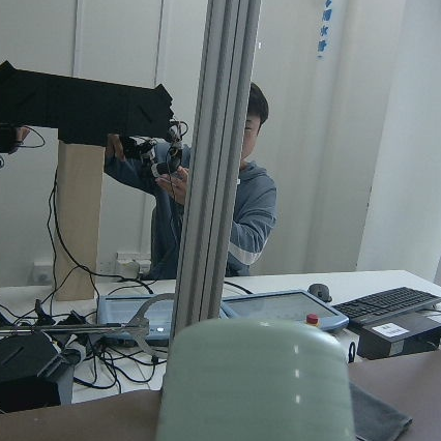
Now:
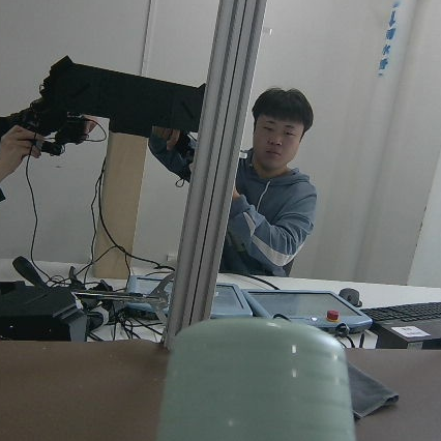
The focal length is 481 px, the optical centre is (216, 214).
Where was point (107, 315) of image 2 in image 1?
[84, 350]
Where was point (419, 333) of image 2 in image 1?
[399, 331]
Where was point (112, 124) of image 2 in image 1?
[63, 134]
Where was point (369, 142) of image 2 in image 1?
[312, 125]
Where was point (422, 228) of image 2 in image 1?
[369, 208]
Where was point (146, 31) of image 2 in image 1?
[76, 17]
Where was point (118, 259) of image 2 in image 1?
[82, 279]
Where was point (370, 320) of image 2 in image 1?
[346, 319]
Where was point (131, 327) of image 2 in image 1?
[112, 361]
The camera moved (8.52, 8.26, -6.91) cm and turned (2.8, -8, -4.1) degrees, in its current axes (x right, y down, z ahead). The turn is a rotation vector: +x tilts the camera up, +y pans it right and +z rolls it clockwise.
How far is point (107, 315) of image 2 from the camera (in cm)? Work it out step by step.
In image 1: (84, 350)
Lens distortion: small
Corrected for the turn = (84, 350) rotated by (-2.8, 8, 4.1) degrees = (143, 364)
Disparity in y = 364 - 315 = 49 px
Pixels from centre = 364 - 214 = 150 px
Depth = (focal length * move down - pixels from centre * move ahead) / disparity = (481 * 8.26 - 150 * (-6.91)) / 49 = (3973.06 - (-1036.5)) / 49 = 5009.56 / 49 = 102.2 cm
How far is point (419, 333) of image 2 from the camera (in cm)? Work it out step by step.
In image 1: (399, 331)
Lens distortion: small
Corrected for the turn = (399, 331) rotated by (-2.8, 8, 4.1) degrees = (473, 381)
Disparity in x = 473 - 419 = 54 px
Pixels from centre = 473 - 216 = 257 px
Depth = (focal length * move right - pixels from centre * move ahead) / disparity = (481 * 8.52 - 257 * (-6.91)) / 54 = (4098.12 - (-1775.87)) / 54 = 5873.99 / 54 = 108.8 cm
